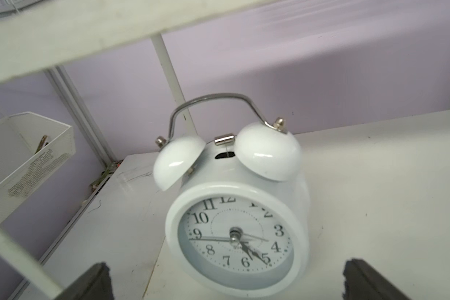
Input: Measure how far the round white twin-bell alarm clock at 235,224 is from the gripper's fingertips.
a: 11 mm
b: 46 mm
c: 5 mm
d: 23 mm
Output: b
